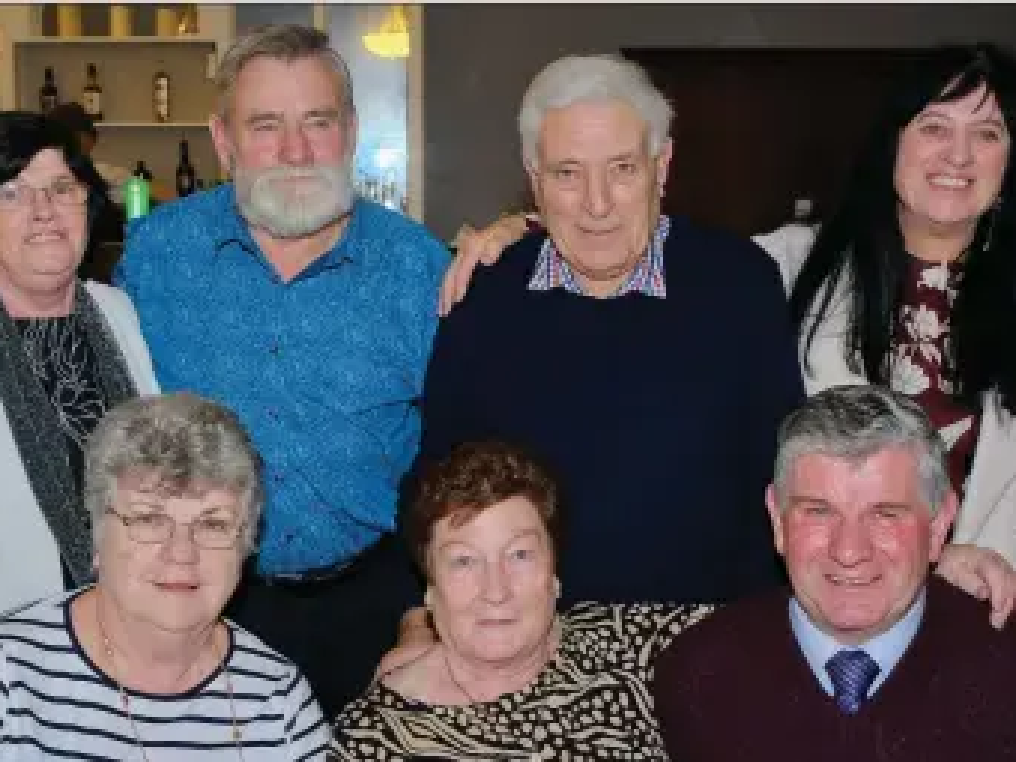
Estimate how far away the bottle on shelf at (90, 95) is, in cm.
769.5
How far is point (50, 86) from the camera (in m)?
7.645
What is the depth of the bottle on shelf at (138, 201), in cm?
594.1
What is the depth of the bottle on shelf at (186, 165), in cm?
773.0
